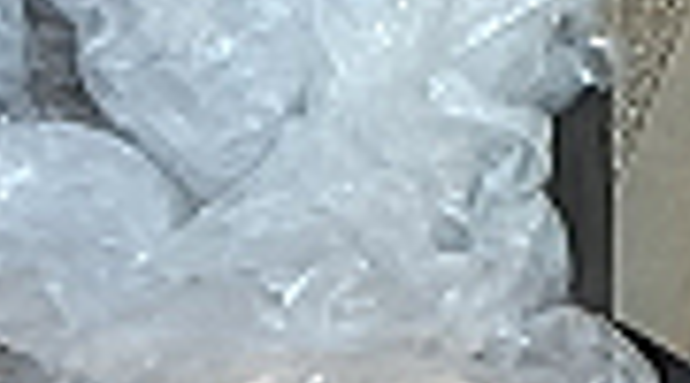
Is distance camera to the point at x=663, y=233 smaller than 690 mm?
No.

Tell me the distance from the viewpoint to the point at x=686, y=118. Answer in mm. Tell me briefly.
Looks like 999 mm.

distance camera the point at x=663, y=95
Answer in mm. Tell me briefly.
987 mm from the camera.

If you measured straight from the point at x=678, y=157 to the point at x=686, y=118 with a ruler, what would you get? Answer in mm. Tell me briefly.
Around 61 mm.

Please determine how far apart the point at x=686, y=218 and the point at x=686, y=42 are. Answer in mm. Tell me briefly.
It comes to 274 mm.

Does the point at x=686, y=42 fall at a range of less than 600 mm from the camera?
No.

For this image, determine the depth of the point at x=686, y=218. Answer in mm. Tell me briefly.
Close to 1007 mm.

